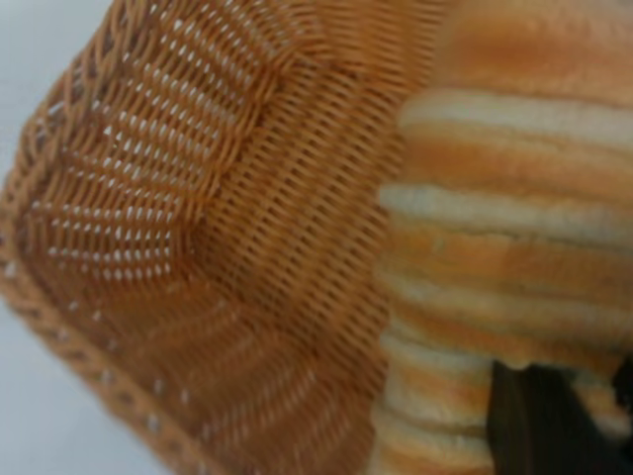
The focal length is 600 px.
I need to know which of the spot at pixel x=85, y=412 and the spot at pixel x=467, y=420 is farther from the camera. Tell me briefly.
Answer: The spot at pixel x=85, y=412.
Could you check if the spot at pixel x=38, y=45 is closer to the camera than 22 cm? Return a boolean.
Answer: false
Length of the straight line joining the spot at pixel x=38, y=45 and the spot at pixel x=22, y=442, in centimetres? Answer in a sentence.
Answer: It comes to 23.7 cm.
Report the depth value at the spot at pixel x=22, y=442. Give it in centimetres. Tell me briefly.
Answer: Roughly 33.5 cm from the viewpoint.
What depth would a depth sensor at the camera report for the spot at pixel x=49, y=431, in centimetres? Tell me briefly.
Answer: 33.0 cm.
